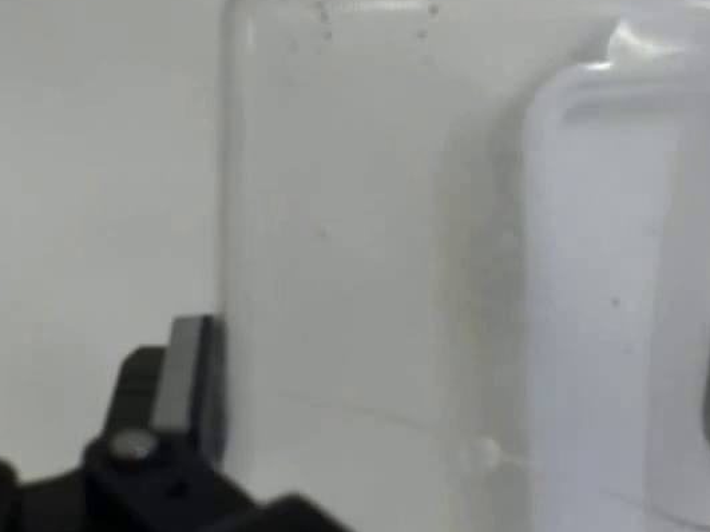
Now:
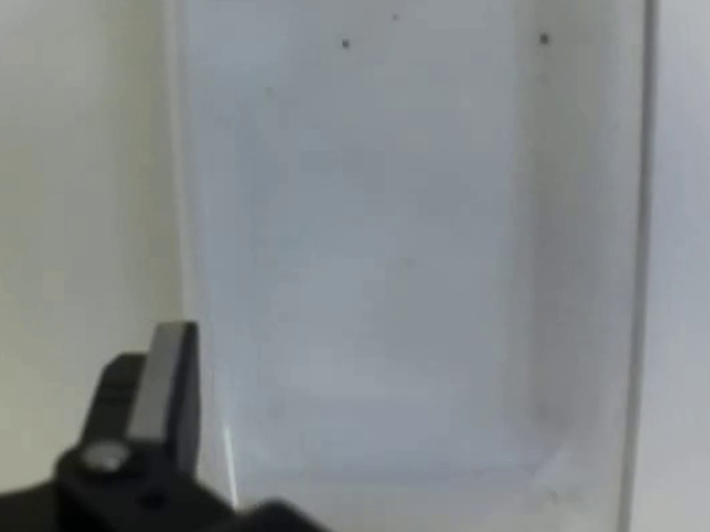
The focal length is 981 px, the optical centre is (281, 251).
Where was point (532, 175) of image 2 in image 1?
out of view
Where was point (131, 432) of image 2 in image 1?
on the gripper
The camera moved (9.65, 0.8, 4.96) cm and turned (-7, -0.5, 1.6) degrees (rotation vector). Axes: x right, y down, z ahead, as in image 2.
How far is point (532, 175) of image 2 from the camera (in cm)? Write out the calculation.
Same point in image 1: out of view, so can't triangulate
Depth: about 24.0 cm
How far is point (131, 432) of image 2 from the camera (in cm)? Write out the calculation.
Same point in image 1: it moves with the camera, so can't triangulate
Depth: about 12.6 cm
